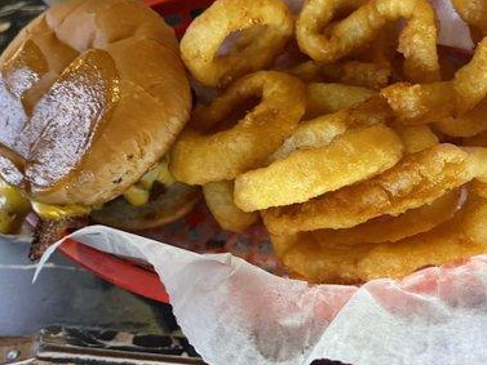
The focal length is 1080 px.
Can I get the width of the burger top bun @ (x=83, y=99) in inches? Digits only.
4.3
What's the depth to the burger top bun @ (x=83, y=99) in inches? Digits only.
20.4
